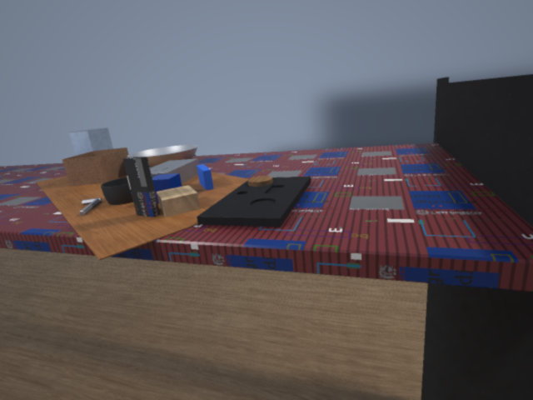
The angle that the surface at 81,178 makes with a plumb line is 0 degrees.
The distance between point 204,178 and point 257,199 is 6.0 inches.
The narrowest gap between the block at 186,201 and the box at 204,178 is 2.0 inches.
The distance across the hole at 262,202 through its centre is 1.4 inches.
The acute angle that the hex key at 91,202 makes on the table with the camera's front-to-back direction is 8 degrees.
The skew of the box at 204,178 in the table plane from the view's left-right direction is 69 degrees.
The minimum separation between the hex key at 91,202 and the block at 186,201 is 4.5 inches.
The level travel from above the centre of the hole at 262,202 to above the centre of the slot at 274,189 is 2.4 inches.
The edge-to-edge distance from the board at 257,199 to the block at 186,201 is 1.1 inches.
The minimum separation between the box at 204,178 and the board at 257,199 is 2.4 inches.
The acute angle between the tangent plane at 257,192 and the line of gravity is 90 degrees.
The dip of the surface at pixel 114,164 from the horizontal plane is 90 degrees.
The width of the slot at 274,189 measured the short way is 0.8 inches.
